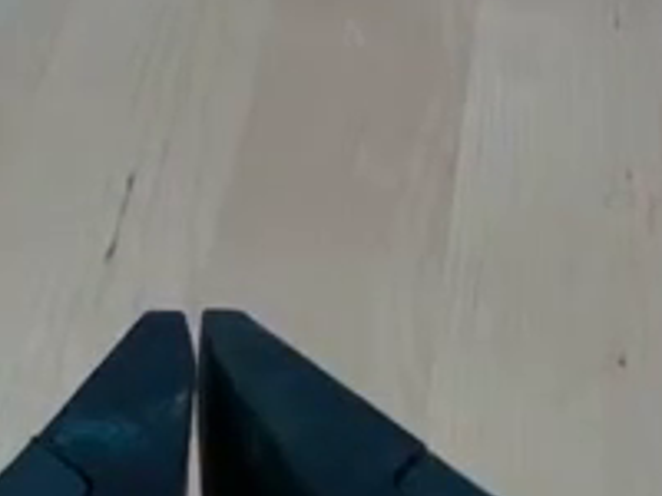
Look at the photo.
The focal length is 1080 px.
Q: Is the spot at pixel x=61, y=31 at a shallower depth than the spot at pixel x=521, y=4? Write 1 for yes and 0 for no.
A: 1
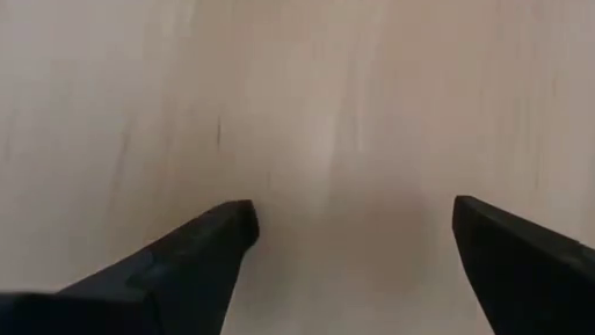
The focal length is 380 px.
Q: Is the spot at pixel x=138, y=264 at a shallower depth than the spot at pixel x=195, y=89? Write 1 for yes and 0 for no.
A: 1
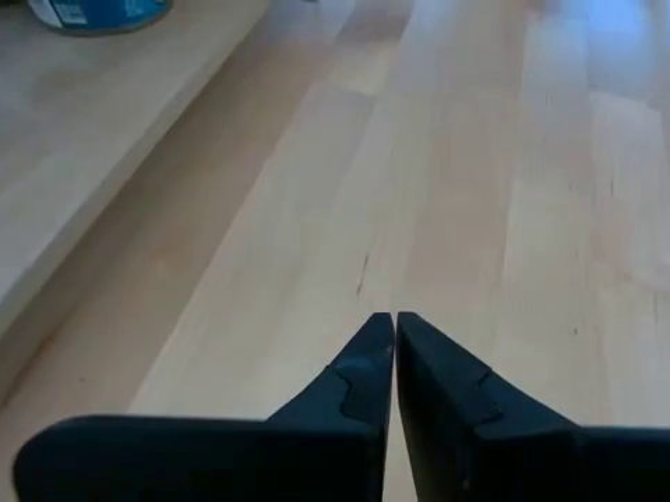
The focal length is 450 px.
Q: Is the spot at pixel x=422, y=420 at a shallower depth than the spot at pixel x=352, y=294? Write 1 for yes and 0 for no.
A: 1
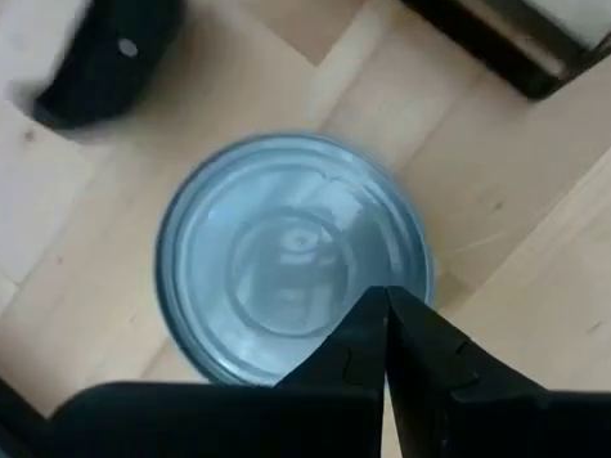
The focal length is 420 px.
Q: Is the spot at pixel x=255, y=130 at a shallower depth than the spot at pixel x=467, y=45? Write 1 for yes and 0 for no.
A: 0
